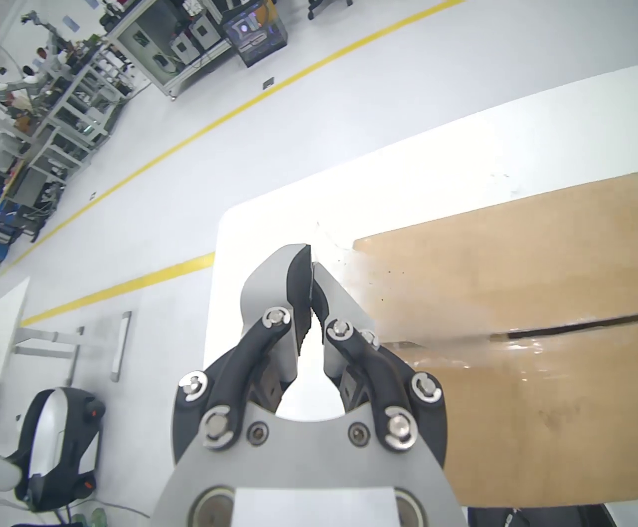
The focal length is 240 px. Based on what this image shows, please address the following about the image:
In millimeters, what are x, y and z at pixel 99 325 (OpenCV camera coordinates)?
(-1695, 469, 1823)

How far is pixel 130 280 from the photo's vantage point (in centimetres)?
185.0

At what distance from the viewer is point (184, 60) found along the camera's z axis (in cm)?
252.3

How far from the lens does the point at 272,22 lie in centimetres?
204.8

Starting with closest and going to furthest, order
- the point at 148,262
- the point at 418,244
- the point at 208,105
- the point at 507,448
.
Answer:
the point at 507,448 < the point at 418,244 < the point at 148,262 < the point at 208,105

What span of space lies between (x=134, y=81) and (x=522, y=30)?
18.405ft

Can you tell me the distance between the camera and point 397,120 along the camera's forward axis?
131.3 cm

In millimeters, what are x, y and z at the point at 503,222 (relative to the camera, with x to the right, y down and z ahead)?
(182, -41, 220)

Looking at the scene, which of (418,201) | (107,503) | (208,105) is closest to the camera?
(418,201)

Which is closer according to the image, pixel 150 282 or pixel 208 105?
pixel 150 282

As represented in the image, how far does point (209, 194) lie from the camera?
1.808 metres

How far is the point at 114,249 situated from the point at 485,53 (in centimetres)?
314.0

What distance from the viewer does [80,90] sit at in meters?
3.372

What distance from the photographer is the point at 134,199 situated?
92.37 inches

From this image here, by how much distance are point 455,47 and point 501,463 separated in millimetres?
2015

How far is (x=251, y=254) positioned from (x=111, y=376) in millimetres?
1758

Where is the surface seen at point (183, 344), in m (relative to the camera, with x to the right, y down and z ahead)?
(-0.753, 0.459, 1.382)

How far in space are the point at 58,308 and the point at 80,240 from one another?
787mm

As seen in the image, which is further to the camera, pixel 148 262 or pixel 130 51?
pixel 130 51

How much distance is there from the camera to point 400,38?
61.34 inches

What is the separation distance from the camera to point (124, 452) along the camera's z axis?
1.289 meters

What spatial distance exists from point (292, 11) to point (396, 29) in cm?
153.4
